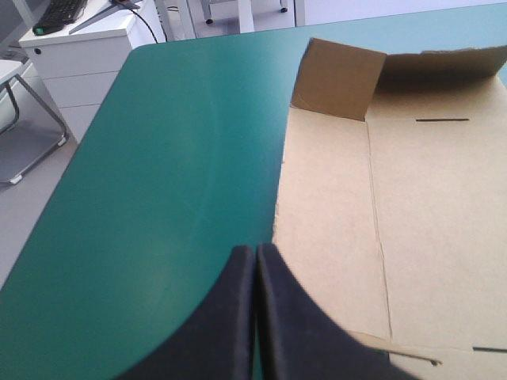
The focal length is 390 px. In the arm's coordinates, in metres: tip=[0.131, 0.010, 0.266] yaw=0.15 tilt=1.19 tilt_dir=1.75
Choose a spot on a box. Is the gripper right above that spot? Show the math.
Box: pixel (390, 229)
Spot straight below the gripper: below the picture
Offset right in the picture ≈ 0.116 m
Offset up in the picture ≈ 0.174 m
Picture right, in the arm's axes = (cos(yaw), sin(yaw)) = (cos(0.15), sin(0.15)) = (0.989, 0.149)
Picture up, in the arm's axes = (-sin(yaw), cos(yaw)) = (-0.149, 0.989)
Move = offset right × picture right + offset up × picture up = 0.116 × (0.989, 0.149) + 0.174 × (-0.149, 0.989) = (0.089, 0.189) m
Target = tip + move = (0.131, 0.010) + (0.089, 0.189) = (0.220, 0.199) m
Distance to move = √(0.089² + 0.189²) = 0.209 m
Lined up (within 0.02 m)? 0.209 ≥ 0.02, so no
